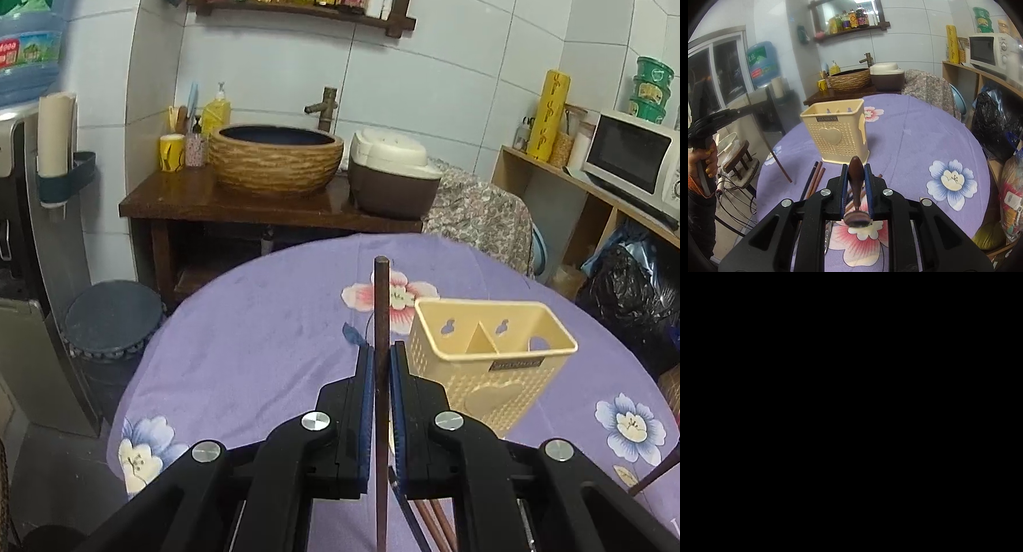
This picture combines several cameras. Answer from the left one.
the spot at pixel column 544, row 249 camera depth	115.0 cm.
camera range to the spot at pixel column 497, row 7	96.4 cm.
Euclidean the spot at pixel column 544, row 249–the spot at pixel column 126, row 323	136.2 cm.
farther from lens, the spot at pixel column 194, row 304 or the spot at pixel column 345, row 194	The spot at pixel column 345, row 194.
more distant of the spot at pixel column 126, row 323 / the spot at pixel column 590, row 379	The spot at pixel column 126, row 323.
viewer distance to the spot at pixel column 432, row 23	100.0 cm.
